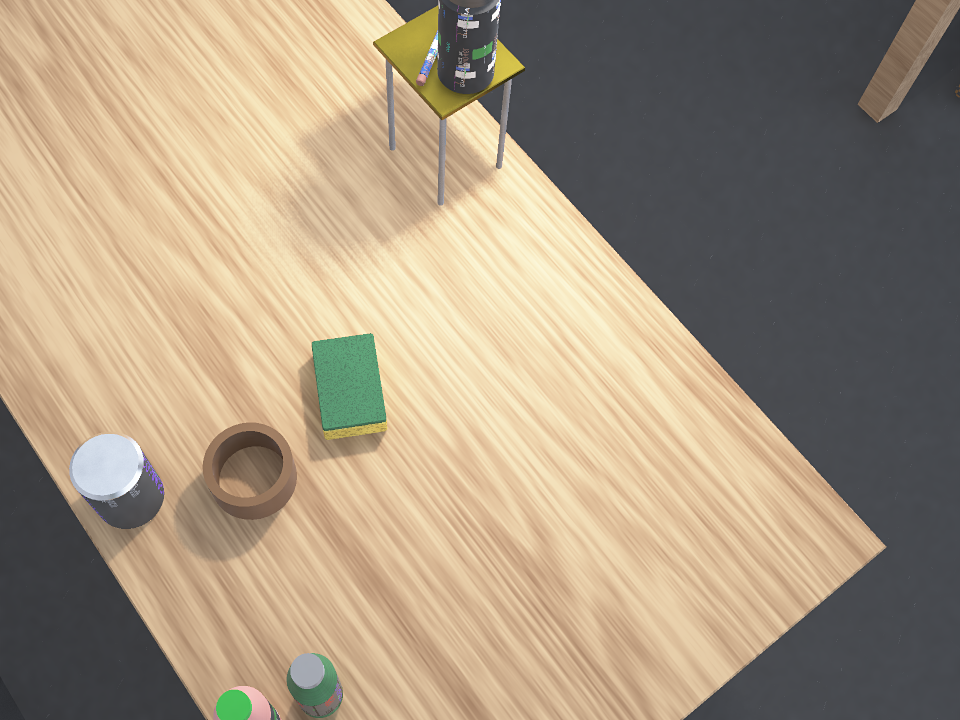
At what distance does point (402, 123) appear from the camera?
1463 millimetres

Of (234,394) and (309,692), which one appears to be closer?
(309,692)

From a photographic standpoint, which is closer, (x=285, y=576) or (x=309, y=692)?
(x=309, y=692)

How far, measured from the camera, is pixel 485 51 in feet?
3.868

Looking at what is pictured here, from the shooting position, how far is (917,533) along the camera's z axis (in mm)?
2125

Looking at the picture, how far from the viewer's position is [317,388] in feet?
4.141

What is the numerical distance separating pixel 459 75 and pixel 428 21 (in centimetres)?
11.7

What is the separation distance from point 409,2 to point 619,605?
5.951ft

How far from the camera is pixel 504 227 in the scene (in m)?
1.403

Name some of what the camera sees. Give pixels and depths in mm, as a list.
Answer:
- sponge (349, 386): 1264 mm
- can (117, 480): 1127 mm

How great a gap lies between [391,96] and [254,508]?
1.693ft

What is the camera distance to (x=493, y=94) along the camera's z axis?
8.249 feet

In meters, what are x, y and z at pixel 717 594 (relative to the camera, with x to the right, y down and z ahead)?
(0.259, 0.255, 1.219)

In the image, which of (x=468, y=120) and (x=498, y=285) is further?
(x=468, y=120)

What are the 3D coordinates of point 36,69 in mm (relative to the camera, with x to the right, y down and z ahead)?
(-583, -382, 1472)

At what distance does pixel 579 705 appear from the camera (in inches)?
45.77

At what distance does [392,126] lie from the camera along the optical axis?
139.8 centimetres

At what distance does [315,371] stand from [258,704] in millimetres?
390
